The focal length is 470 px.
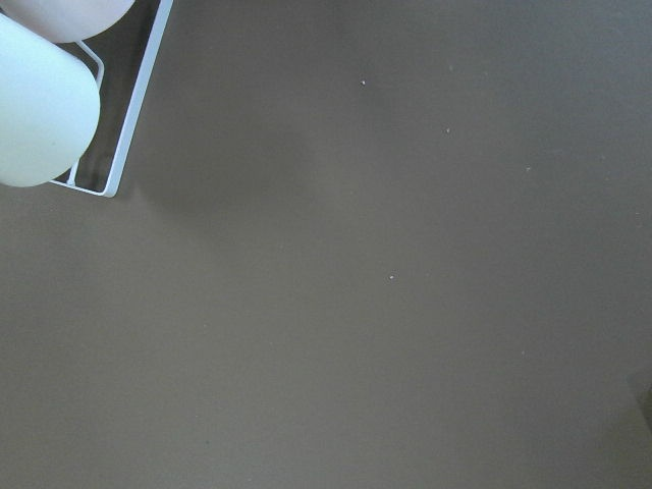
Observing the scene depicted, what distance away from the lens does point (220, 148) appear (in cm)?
32.2

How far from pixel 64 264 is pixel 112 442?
0.126m

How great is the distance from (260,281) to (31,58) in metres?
0.178

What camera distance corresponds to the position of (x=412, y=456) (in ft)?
1.049

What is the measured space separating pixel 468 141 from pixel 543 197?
0.207 feet

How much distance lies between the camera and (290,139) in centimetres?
32.1

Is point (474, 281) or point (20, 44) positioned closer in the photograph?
point (20, 44)

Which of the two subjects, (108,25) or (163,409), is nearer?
(108,25)

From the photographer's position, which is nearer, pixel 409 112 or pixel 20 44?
pixel 20 44

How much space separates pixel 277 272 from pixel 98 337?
0.427ft

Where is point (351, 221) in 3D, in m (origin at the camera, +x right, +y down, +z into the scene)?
(0.017, -0.017, 0.321)

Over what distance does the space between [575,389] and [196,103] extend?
0.321 meters

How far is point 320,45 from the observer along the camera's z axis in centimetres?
32.1

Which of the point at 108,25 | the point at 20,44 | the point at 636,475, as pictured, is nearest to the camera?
the point at 20,44

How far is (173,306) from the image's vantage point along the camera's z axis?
32.2 centimetres

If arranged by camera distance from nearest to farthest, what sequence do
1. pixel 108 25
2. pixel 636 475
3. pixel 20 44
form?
pixel 20 44 < pixel 108 25 < pixel 636 475

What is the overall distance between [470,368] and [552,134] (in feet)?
0.547

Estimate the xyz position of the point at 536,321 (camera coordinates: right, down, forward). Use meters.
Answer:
(0.141, 0.050, 0.319)

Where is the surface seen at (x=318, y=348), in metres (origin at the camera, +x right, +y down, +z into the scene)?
(-0.006, 0.069, 0.321)

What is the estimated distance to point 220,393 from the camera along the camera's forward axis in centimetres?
32.1

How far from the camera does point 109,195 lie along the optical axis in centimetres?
31.8

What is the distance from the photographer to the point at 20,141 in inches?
8.26

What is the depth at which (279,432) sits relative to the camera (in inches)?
12.63
